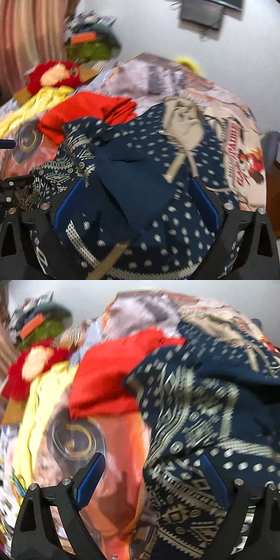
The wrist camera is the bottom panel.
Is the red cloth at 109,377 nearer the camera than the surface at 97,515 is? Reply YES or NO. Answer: NO.
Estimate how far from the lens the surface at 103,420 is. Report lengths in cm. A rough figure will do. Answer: Roughly 23cm.
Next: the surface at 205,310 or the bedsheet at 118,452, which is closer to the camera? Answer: The bedsheet at 118,452.
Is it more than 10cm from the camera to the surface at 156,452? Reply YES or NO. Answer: YES.
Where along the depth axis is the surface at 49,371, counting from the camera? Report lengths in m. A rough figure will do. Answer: Roughly 0.36m.
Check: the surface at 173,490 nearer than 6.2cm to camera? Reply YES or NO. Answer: NO.
